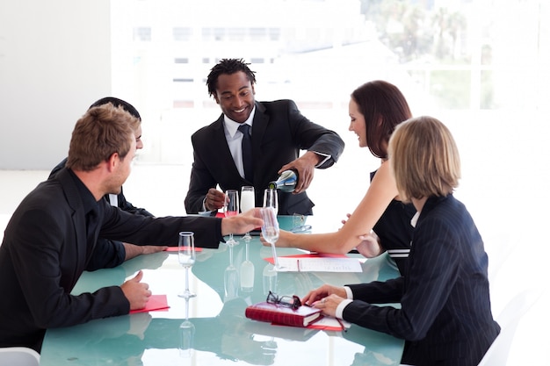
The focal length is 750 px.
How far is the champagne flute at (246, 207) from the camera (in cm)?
349.6
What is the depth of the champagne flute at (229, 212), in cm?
332.8
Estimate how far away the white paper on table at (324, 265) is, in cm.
295.3
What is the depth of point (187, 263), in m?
2.342
